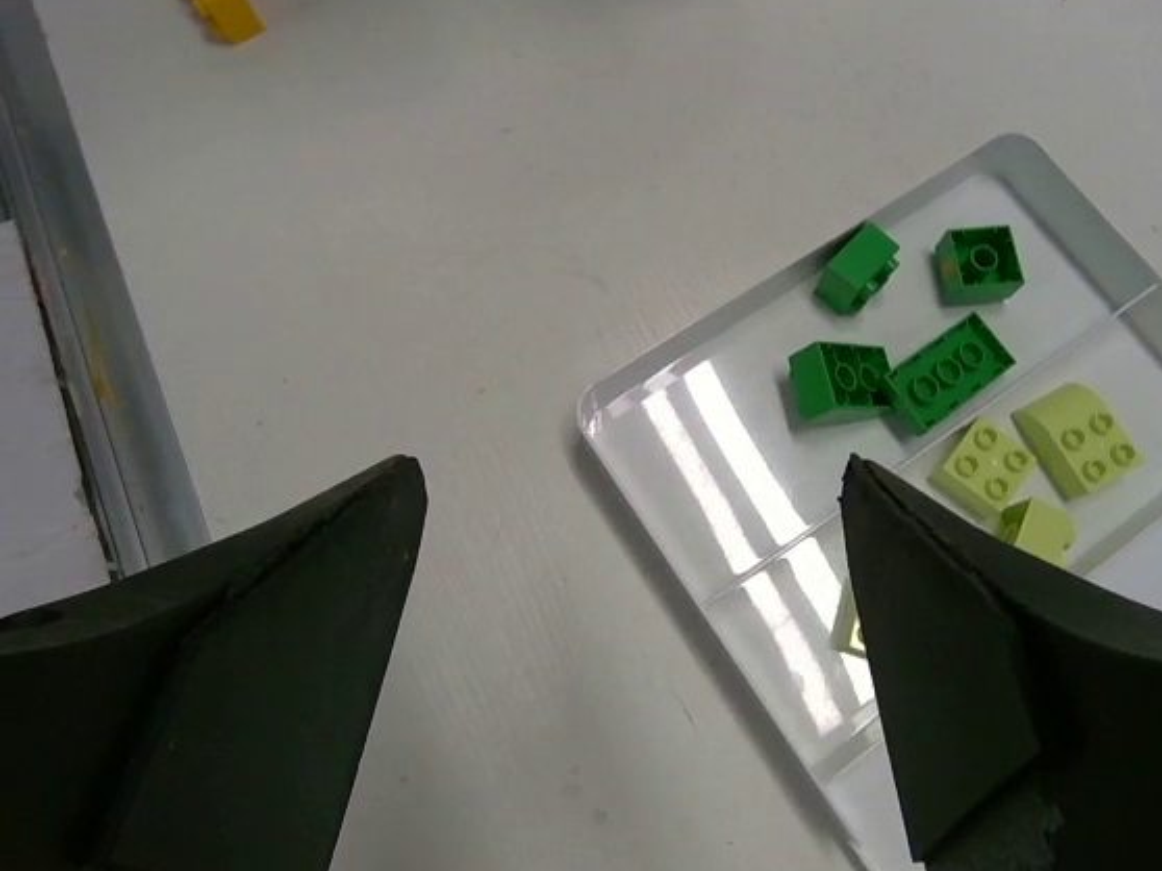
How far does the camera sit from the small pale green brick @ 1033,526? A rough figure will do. roughly 34 cm
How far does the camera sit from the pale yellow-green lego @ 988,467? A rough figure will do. roughly 36 cm
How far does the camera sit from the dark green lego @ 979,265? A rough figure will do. roughly 40 cm
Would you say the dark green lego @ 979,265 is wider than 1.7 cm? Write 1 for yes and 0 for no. 1
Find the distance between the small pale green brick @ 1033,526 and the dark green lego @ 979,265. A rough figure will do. roughly 13 cm
